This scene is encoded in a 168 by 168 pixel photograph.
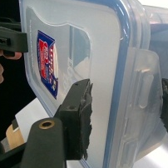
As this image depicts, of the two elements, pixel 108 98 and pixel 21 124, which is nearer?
pixel 108 98

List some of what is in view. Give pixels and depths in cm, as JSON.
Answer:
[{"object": "container", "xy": [109, 49], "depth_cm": 8.8}]

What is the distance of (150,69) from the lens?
8.7 cm

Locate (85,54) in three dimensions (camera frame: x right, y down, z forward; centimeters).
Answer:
(0.1, -1.9, 11.6)

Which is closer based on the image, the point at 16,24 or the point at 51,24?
the point at 51,24

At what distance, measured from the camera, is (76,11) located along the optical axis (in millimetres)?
116

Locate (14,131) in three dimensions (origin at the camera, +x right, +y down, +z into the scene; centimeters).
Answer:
(-20.1, 13.9, 56.7)

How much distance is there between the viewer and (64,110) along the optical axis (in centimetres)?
7.1

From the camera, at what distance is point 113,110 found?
0.091 metres

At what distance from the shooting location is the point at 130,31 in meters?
0.075

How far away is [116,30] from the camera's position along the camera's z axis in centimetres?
8.1

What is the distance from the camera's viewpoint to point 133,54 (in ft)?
0.259

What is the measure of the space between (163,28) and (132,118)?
0.050m

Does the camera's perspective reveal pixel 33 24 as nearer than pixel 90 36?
No

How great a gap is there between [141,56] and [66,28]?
79 millimetres

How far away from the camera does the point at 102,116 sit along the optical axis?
0.099 metres

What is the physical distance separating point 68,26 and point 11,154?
9.9 centimetres

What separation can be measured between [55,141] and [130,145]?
58 millimetres
